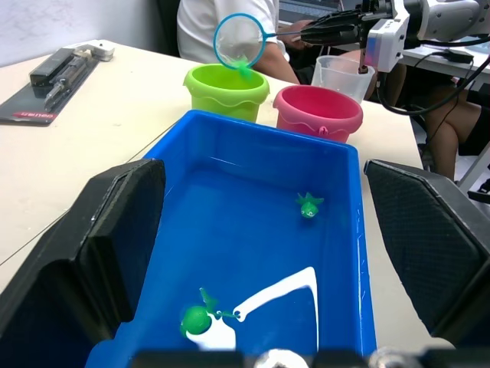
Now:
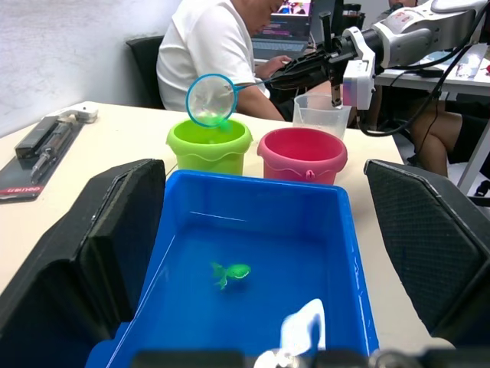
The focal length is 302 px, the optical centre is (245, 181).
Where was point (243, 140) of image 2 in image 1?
[260, 90]
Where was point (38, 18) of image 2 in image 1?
out of view
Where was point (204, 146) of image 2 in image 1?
[222, 91]
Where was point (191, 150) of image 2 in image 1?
[208, 93]
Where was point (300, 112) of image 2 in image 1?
[321, 72]
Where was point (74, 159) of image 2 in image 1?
[88, 94]
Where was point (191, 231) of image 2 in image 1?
[199, 173]
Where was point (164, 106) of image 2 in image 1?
[180, 56]
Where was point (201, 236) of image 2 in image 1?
[209, 178]
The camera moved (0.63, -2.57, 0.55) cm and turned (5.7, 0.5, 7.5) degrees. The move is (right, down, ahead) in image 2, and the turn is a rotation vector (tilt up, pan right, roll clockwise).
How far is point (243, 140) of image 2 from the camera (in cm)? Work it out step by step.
In image 1: (260, 90)
Lens distortion: small
Corrected for the turn = (260, 90) rotated by (-5.7, -0.5, -7.5) degrees = (247, 121)
Shift in y = 121 - 140 = -19 px
Pixels from centre = 121 - 181 = -60 px
Depth = (focal length × move down - pixels from centre × move ahead) / shift = (302 × (-2.57) - (-60) × 0.55) / (-19) = (-776.14 - (-33)) / (-19) = -743.14 / (-19) = 39.1 cm
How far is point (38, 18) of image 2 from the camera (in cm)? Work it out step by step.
In image 1: out of view, so can't triangulate
Depth ≈ 66.4 cm
